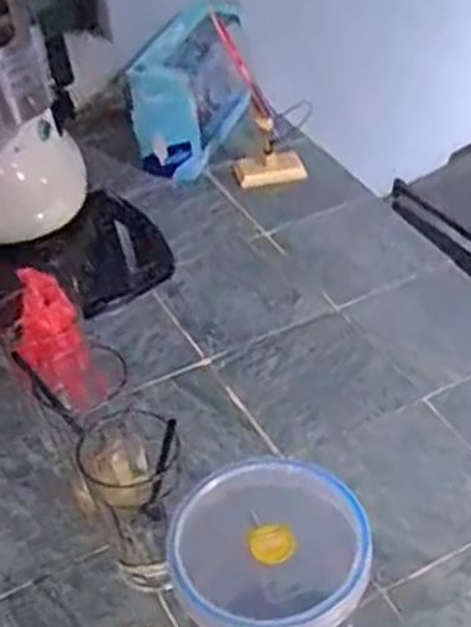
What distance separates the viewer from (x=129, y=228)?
40.59 inches

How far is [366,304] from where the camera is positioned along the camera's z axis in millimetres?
882

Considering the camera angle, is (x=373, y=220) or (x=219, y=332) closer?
(x=219, y=332)

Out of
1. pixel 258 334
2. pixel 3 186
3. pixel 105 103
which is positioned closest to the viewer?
pixel 258 334

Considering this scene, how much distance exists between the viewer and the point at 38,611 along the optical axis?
0.618 meters

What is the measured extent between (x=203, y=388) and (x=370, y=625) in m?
0.302

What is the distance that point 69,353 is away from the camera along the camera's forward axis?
641 millimetres

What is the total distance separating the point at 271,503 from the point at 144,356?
375 millimetres

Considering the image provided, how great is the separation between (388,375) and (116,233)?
41.4cm

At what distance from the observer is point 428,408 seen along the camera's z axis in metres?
0.750

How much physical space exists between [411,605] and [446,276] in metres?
0.431

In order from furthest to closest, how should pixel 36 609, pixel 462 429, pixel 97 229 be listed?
pixel 97 229, pixel 462 429, pixel 36 609

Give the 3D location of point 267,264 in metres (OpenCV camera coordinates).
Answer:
(0.037, -0.053, 0.948)

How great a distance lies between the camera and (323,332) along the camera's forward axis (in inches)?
33.60

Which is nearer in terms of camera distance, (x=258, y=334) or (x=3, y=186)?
(x=258, y=334)

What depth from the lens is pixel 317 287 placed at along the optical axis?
2.962ft

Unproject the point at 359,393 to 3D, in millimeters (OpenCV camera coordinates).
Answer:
(118, 76, 772)

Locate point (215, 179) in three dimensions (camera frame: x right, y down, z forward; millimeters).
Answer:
(-23, -159, 1057)

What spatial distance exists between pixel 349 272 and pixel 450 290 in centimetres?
11.2

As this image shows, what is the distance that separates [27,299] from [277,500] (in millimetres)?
268

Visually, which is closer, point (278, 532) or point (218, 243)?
point (278, 532)

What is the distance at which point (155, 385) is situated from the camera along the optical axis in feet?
2.652

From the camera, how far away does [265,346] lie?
829 millimetres
